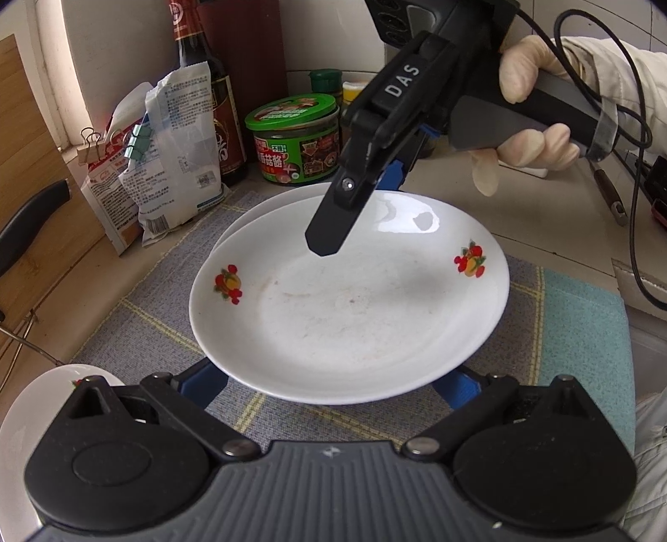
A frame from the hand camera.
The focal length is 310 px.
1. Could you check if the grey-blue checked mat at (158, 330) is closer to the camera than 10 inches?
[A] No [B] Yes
B
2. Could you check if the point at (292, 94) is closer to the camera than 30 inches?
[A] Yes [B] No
A
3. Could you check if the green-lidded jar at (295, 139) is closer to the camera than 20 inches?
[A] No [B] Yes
B
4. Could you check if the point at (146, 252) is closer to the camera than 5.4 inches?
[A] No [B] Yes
A
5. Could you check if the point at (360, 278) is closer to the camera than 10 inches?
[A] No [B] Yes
B
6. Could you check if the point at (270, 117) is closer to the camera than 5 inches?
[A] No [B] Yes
A
